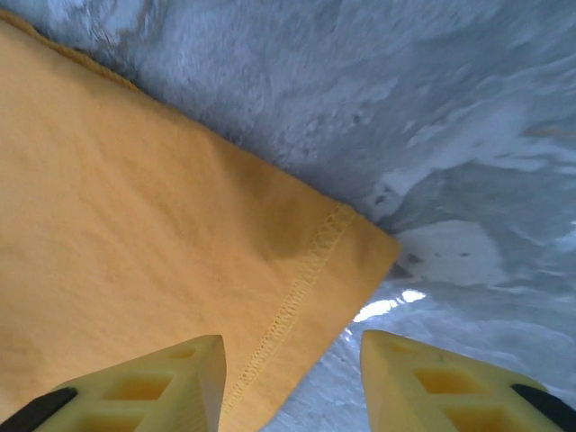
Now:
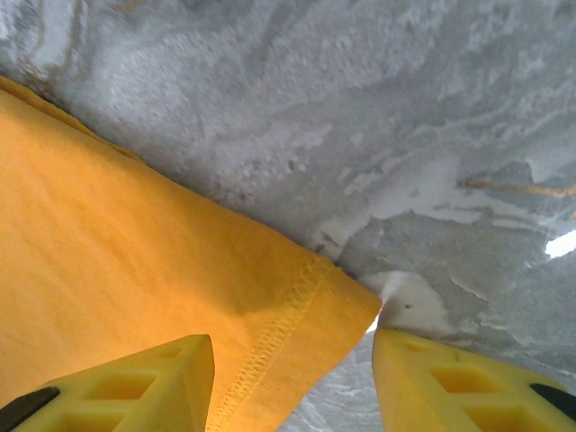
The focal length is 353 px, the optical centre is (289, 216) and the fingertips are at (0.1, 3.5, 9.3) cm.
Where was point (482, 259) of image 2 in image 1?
[544, 206]
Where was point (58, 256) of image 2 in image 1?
[110, 213]
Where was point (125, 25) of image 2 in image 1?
out of view
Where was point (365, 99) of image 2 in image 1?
[434, 51]
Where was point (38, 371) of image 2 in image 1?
[91, 322]
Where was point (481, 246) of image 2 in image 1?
[543, 193]
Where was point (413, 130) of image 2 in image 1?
[481, 80]
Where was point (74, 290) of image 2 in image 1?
[124, 244]
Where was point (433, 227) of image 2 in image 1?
[495, 175]
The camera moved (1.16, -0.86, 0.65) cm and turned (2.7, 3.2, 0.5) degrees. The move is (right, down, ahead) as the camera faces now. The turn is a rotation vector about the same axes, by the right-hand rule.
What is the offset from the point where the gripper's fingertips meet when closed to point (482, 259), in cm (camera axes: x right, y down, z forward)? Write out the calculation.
Same point in image 1: (544, 206)
Lens distortion: small
Corrected for the turn = (544, 206) rotated by (-2.7, -3.2, -0.5) degrees = (515, 221)
Disparity in y = 221 - 259 = -38 px
Pixels from centre = 221 - 216 = 5 px
Depth = (focal length * move down - pixels from centre * move ahead) / disparity = (353 * (-0.86) - 5 * 0.65) / (-38) = (-303.58 - 3.25) / (-38) = -306.83 / (-38) = 8.1 cm
Right of the camera = (x - centre x) * depth / focal length = (482 - 289) * 8.1 / 353 = 4.4 cm
Down from the camera = (y - centre y) * depth / focal length = (259 - 216) * 8.1 / 353 = 1.0 cm
From the fingertips = (right, down, depth) - fingertips = (4.4, 1.0, 8.1) - (0.1, 3.5, 9.3) = (4.3, -2.5, -1.2) cm
Would closing now pinch that exact spot? no
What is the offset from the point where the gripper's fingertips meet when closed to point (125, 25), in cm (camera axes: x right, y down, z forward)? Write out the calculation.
Same point in image 1: out of view, so can't triangulate
Estimated depth: about 9.0 cm
Right of the camera = (x - centre x) * depth / focal length = (125 - 289) * 9.0 / 353 = -4.2 cm
Down from the camera = (y - centre y) * depth / focal length = (25 - 216) * 9.0 / 353 = -4.9 cm
From the fingertips = (right, down, depth) - fingertips = (-4.2, -4.9, 9.0) - (0.1, 3.5, 9.3) = (-4.3, -8.4, -0.3) cm
Would closing now pinch that exact spot? no
